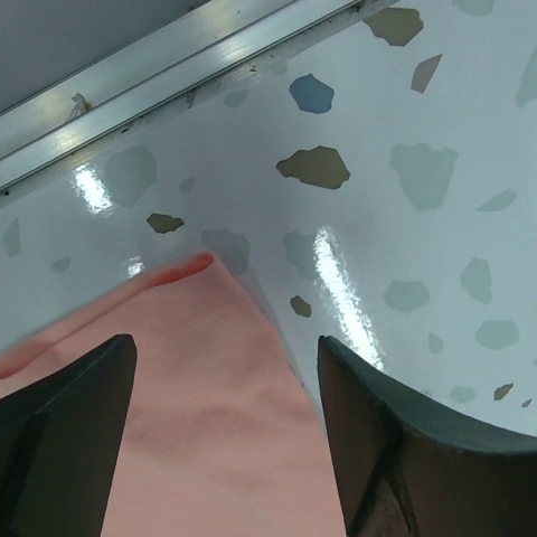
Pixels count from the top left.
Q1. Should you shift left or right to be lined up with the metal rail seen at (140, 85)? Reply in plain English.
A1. The metal rail seen at (140, 85) is positioned to the gripper's left.

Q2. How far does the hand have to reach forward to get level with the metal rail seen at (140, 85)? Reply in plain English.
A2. The remaining forward travel before the fingers are even with the metal rail seen at (140, 85) is 8.3 cm.

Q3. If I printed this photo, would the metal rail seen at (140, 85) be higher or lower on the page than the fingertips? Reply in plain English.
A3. The metal rail seen at (140, 85) is higher in the photo.

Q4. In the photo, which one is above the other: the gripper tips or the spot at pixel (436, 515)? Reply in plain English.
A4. In the photo, the gripper tips are above the spot at pixel (436, 515).

